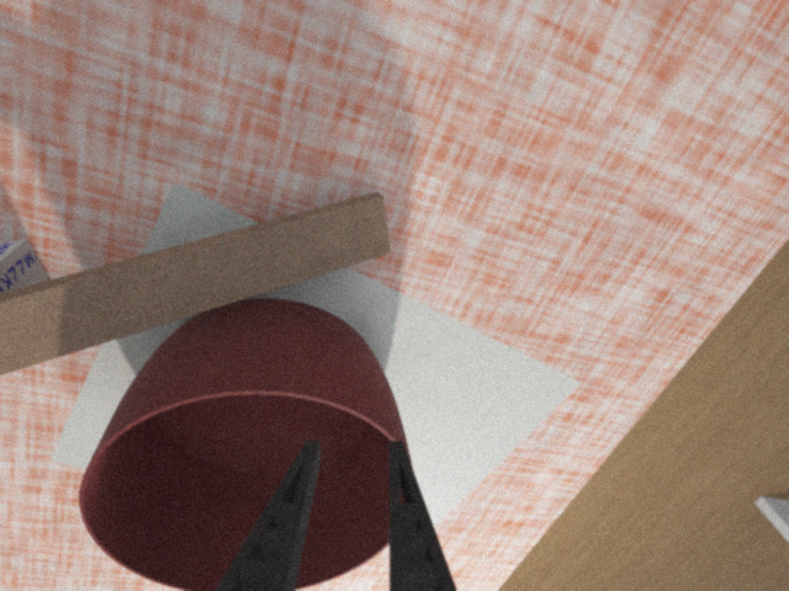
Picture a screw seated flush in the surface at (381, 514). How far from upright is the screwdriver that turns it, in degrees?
about 89 deg
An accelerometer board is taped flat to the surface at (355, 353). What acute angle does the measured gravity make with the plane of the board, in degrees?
about 6 deg
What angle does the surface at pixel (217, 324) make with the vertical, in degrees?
about 7 deg
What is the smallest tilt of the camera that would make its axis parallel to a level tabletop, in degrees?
about 57 deg
